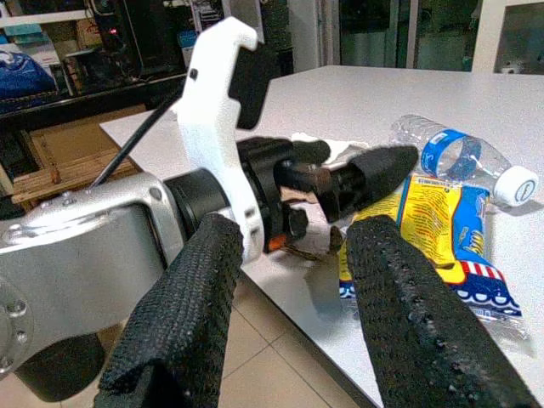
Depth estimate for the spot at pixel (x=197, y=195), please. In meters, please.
0.16
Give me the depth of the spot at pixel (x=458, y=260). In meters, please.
0.21
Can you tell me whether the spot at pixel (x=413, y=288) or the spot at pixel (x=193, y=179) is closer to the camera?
spot at pixel (x=413, y=288)
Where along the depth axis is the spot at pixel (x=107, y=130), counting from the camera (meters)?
0.67
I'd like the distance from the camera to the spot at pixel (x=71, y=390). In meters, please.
0.92
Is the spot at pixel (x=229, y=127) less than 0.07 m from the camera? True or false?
False.
